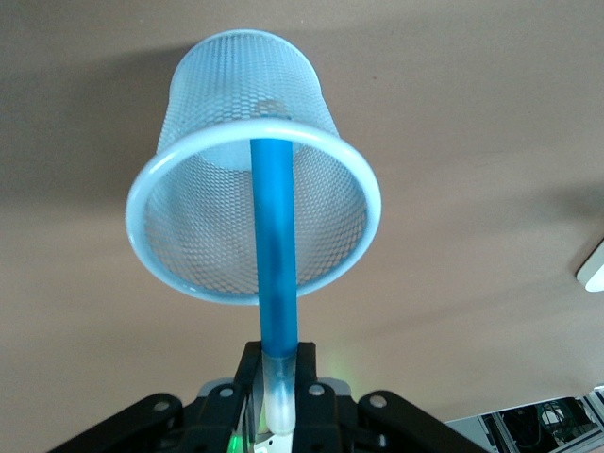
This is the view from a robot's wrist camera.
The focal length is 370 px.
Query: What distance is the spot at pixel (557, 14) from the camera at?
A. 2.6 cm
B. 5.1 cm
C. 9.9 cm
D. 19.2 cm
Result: D.
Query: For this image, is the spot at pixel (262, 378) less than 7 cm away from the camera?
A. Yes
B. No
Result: B.
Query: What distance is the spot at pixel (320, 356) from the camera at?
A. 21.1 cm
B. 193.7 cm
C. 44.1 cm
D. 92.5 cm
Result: C.
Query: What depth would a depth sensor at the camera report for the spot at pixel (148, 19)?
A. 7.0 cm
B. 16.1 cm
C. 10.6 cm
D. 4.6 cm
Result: B.
